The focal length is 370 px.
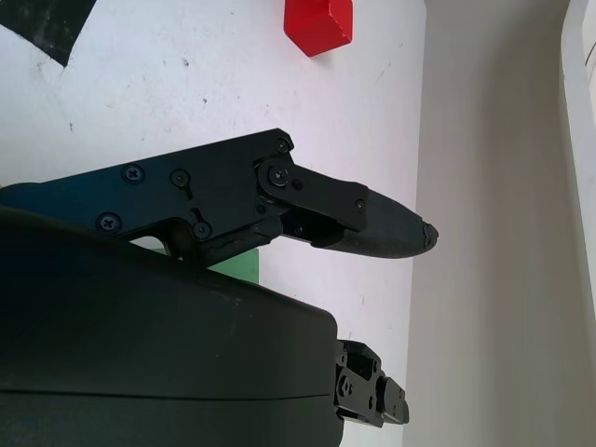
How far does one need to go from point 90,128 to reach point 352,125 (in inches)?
13.45

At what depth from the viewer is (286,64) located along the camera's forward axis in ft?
1.136

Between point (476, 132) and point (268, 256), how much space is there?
0.606 metres

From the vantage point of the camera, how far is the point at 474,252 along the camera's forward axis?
66.4 cm

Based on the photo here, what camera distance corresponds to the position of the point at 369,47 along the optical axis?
539mm

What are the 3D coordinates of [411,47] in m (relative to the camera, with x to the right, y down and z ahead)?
(0.217, -0.364, 0.749)

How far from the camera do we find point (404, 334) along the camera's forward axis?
0.625 m

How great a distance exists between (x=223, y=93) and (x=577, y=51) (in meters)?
0.695

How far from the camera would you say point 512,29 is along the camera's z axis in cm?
77.6

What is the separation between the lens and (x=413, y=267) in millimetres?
692

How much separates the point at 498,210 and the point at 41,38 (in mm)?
699

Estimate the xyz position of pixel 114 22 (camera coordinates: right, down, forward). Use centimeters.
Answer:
(-10.5, -11.1, 19.8)

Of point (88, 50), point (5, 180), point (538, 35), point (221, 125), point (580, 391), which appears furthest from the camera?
point (538, 35)

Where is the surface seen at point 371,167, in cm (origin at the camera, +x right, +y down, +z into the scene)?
(9.2, -8.1, 51.7)

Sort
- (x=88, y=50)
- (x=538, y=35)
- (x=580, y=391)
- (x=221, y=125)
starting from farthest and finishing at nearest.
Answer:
(x=538, y=35), (x=580, y=391), (x=221, y=125), (x=88, y=50)

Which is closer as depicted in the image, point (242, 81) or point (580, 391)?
point (242, 81)

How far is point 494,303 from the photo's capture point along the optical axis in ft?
2.053

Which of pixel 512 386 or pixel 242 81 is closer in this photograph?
pixel 242 81

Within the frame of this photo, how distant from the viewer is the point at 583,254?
564 mm

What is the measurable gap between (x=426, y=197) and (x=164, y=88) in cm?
59.7

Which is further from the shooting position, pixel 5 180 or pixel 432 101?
pixel 432 101

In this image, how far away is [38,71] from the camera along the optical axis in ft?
0.541

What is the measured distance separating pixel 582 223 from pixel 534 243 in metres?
0.084
